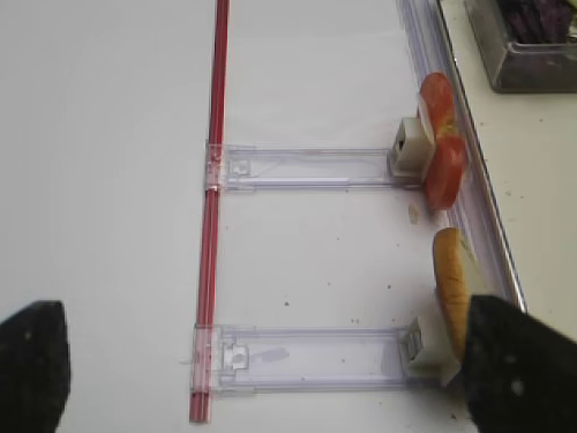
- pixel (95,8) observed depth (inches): 19.5
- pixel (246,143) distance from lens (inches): 16.5
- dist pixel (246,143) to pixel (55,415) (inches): 12.7
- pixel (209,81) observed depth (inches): 17.8
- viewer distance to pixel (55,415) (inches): 4.4
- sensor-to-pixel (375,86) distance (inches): 17.9
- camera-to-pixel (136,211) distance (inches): 15.2
